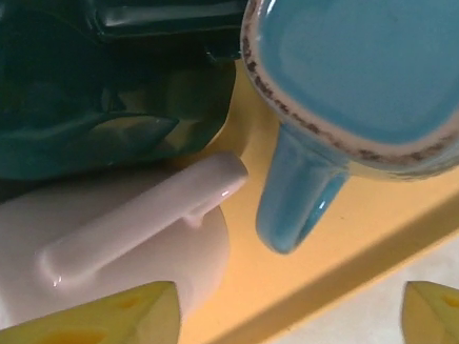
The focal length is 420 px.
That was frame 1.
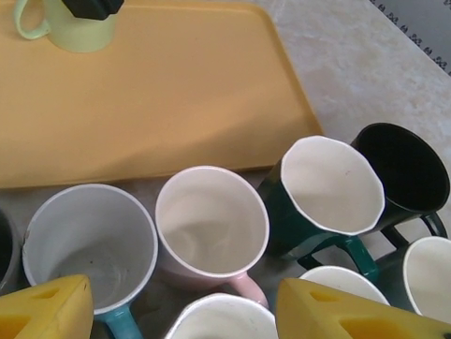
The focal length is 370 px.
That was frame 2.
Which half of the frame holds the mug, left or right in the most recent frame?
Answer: left
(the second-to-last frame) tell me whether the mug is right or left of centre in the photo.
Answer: right
